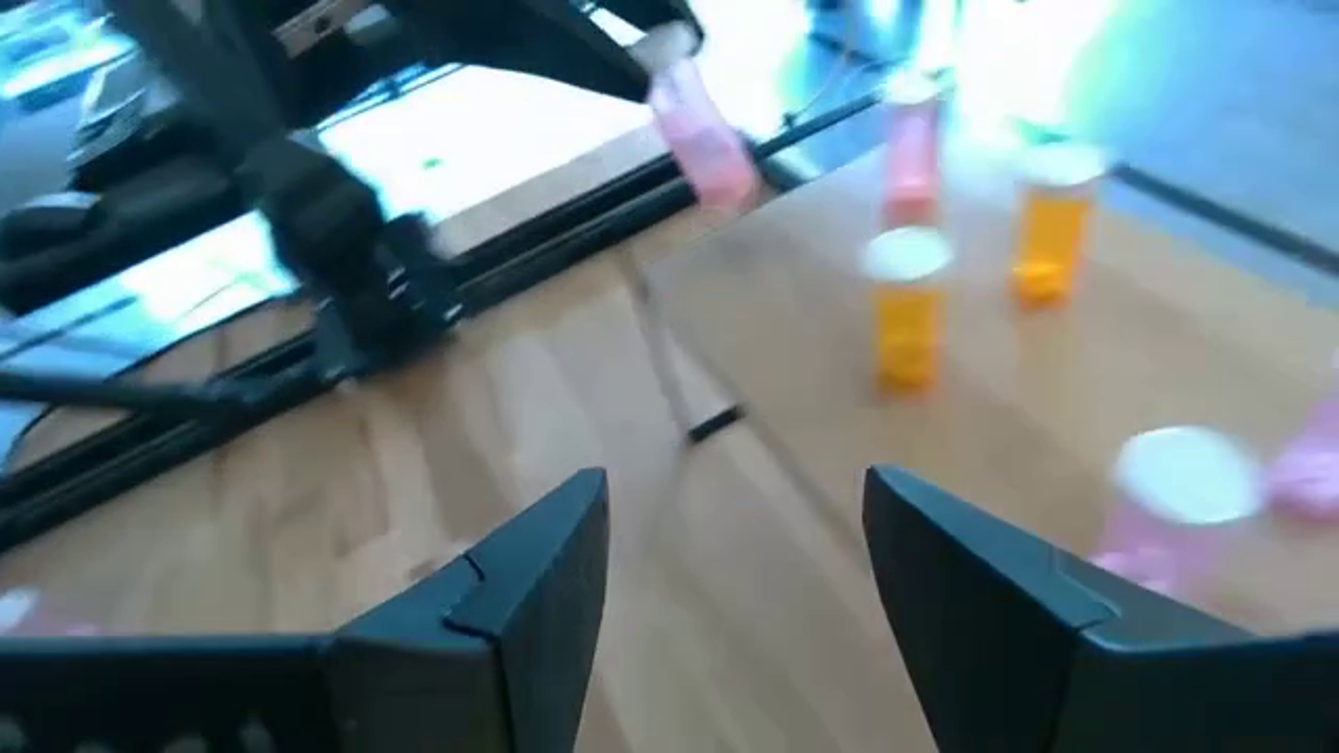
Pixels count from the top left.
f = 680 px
(1) How wide must the gripper open to fit around the white cap at x=909, y=254?
Solution: about 28 millimetres
(2) The pink bottle at x=704, y=143 and the white cap at x=909, y=254: distance?
Solution: about 81 millimetres
(3) How far does the camera sit from the pink bottle at x=704, y=143?
Solution: about 238 millimetres
